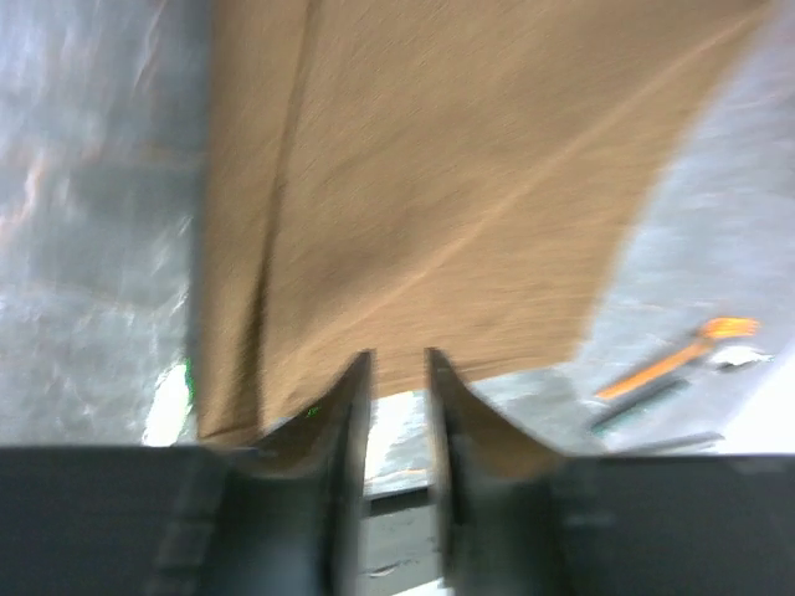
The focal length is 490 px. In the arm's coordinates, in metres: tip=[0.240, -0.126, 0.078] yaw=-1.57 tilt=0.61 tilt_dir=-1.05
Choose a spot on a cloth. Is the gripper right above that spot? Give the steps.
Cloth: pixel (435, 168)
Going straight down, the gripper lands at: (321, 276)
Gap right in the image: about 0.052 m
Gap up in the image: about 0.035 m
Image right, in the arm's axes = (cos(yaw), sin(yaw)) = (cos(-1.57), sin(-1.57)) = (0.001, -1.000)
Image up, in the arm's axes = (-sin(yaw), cos(yaw)) = (1.000, 0.001)
Move = gap right * image right + gap up * image up = 0.052 * (0.001, -1.000) + 0.035 * (1.000, 0.001) = (0.035, -0.052) m
New position = tip + move = (0.240, -0.126) + (0.035, -0.052) = (0.275, -0.178) m
Length of the move = sqrt(0.035^2 + (-0.052)^2) = 0.063 m
Lined up (within 0.02 m)? 0.063 >= 0.02, so no
